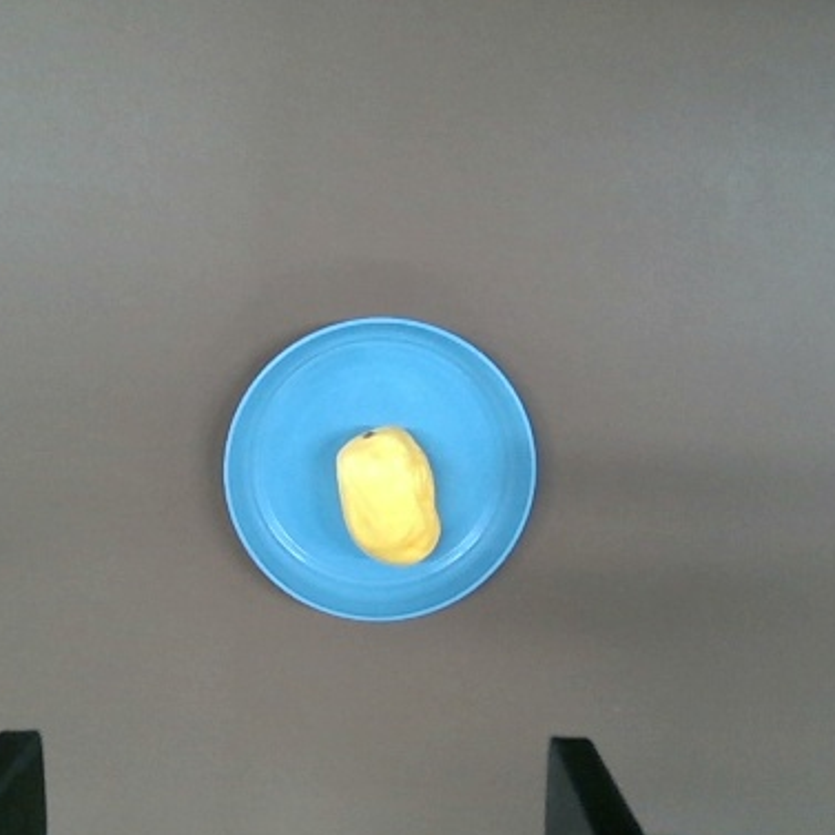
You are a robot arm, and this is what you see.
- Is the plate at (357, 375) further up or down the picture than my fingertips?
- up
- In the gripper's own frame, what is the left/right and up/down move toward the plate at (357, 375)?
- right by 13 mm and up by 59 mm
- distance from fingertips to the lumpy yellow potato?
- around 358 mm
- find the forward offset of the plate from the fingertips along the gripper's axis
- around 391 mm
